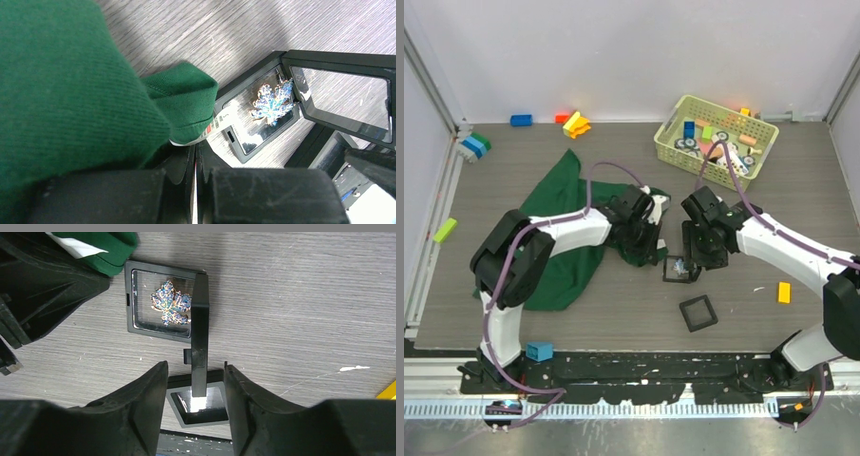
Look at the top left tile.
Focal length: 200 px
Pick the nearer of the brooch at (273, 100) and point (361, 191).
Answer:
The brooch at (273, 100).
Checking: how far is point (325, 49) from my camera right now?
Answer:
176mm.
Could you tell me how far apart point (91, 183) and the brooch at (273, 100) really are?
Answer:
141mm.
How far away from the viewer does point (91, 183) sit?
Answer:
32mm.
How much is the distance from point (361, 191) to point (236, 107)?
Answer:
345mm.
